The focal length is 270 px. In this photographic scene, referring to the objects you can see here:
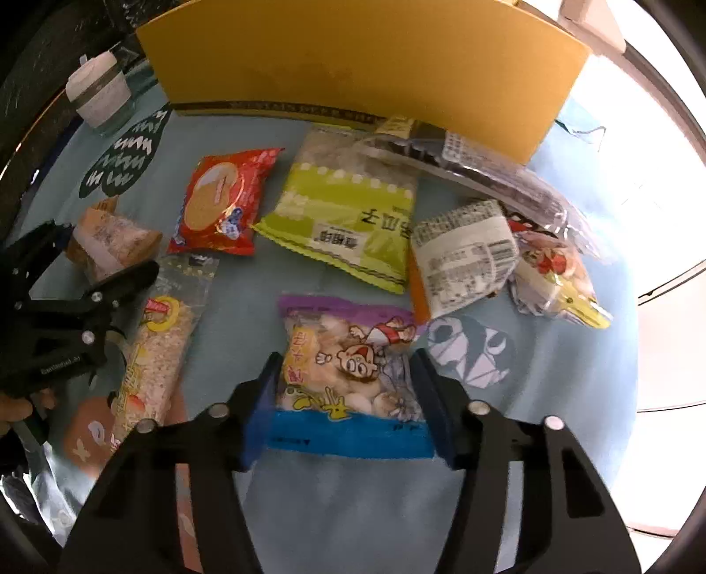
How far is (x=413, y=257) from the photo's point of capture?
0.413 feet

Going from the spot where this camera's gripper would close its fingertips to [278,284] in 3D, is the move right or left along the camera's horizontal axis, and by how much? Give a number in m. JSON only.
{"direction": "left", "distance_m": 0.038}

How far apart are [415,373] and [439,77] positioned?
15.3cm

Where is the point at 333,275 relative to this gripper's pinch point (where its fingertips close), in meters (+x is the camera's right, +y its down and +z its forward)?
(-0.009, -0.043, 0.008)

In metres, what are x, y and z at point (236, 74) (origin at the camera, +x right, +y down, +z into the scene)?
(-0.085, -0.161, 0.143)

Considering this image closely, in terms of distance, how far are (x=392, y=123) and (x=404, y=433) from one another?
0.146 metres

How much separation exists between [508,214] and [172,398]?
20.6cm

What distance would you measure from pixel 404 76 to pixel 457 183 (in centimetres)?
7.3

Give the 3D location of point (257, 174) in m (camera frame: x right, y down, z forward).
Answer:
(-0.052, -0.065, 0.140)

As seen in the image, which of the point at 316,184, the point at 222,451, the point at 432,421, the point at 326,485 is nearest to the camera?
the point at 222,451

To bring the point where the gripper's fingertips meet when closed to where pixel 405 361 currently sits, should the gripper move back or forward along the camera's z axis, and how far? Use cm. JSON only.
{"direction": "back", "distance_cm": 2.0}

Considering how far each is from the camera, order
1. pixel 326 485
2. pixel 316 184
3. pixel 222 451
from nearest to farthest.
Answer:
1. pixel 222 451
2. pixel 326 485
3. pixel 316 184

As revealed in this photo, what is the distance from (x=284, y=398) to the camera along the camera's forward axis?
104 millimetres

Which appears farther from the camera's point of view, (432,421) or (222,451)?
(432,421)

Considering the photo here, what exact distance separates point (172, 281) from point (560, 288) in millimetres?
206

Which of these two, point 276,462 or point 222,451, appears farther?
point 276,462

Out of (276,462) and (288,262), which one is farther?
(288,262)

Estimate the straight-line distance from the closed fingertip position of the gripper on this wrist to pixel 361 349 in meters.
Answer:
0.025

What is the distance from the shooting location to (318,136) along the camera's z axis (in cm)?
15.1

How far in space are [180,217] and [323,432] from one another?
138 mm

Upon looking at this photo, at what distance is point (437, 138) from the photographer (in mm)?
118

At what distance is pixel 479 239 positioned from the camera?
0.111 metres

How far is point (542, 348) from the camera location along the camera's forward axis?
4.71 inches

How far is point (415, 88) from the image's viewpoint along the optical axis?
0.406 ft

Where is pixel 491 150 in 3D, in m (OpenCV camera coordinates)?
(0.077, -0.075, 0.119)

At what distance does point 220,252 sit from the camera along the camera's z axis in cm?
14.3

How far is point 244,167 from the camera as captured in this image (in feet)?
0.449
